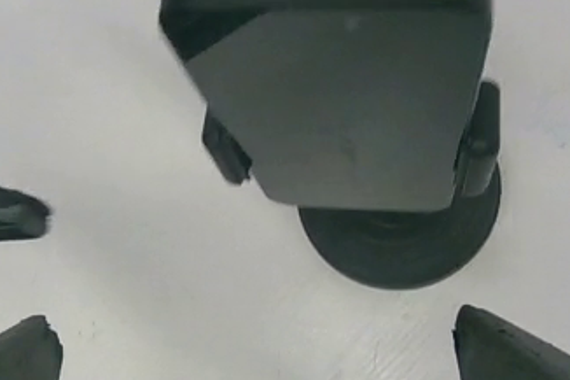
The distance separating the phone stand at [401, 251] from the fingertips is 0.232 meters.
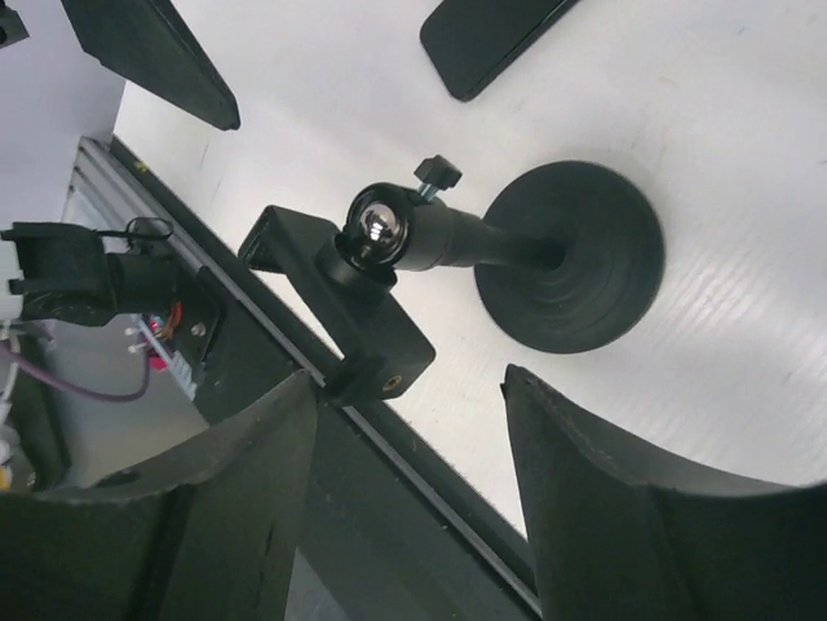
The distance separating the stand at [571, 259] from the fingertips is 0.172 meters.
